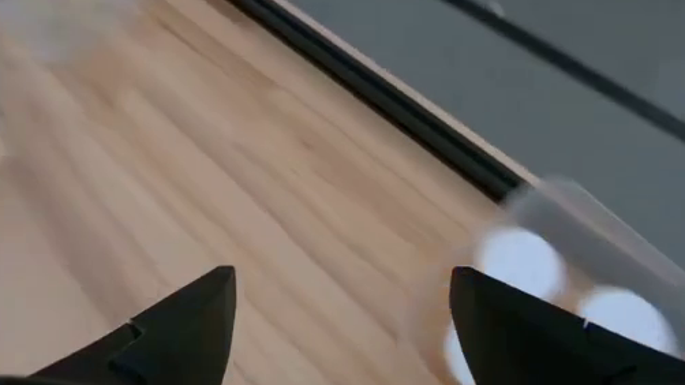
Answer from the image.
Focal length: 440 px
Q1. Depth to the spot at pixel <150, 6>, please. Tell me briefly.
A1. The spot at pixel <150, 6> is at a depth of 0.458m.

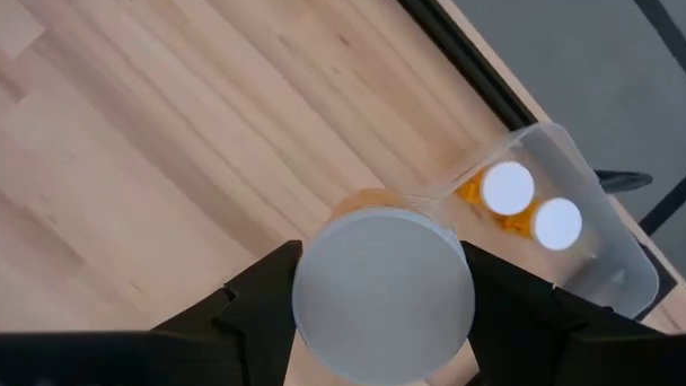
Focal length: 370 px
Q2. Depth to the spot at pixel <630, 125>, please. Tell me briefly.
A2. The spot at pixel <630, 125> is at a depth of 1.223m.

